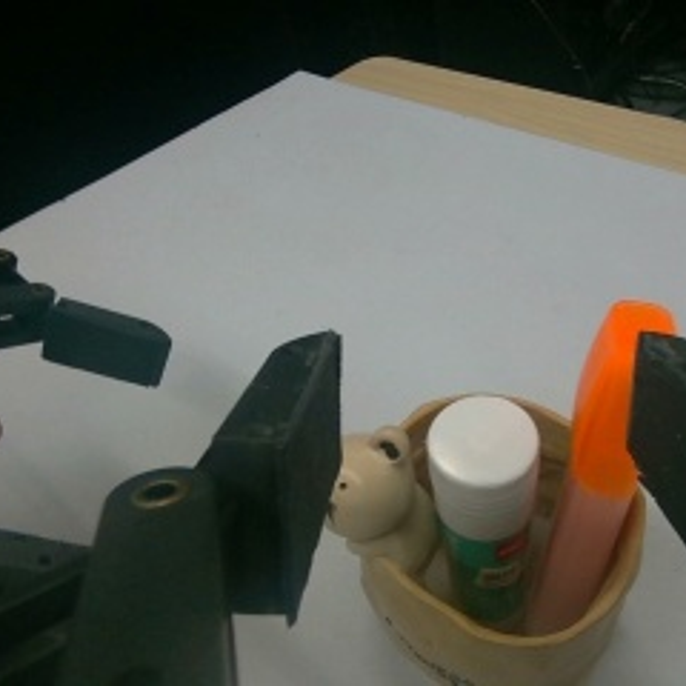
Taking its longest dimension, the white cap located at <484, 444> measures about 3 cm.
The white cap located at <484, 444> is roughly 2 cm across.
The orange highlighter located at <601, 473> appears at a camera distance of 14 cm.
